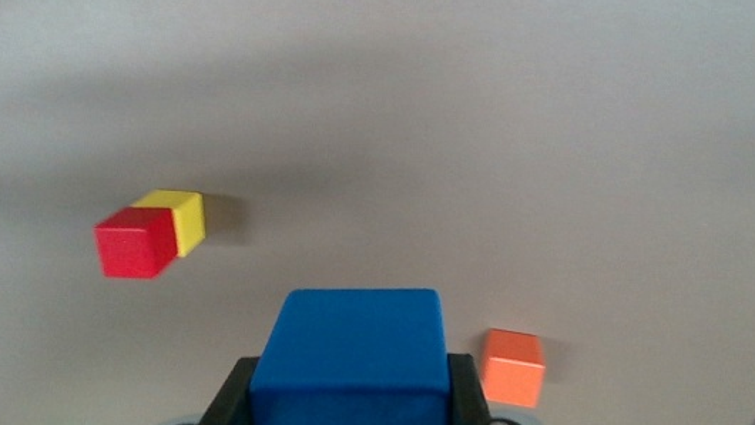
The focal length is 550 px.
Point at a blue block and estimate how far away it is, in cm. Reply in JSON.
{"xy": [351, 384], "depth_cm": 13.1}
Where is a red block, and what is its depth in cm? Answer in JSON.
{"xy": [136, 241], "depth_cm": 46.7}
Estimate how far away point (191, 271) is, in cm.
58.5
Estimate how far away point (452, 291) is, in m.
0.553
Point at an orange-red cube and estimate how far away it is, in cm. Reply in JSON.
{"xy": [512, 355], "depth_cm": 52.5}
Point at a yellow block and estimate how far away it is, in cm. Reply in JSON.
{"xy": [185, 204], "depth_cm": 52.5}
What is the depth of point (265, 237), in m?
0.561
